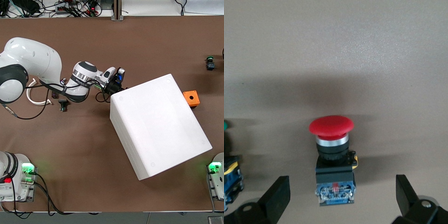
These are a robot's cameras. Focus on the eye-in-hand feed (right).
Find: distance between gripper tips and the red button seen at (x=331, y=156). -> roughly 0.024 metres
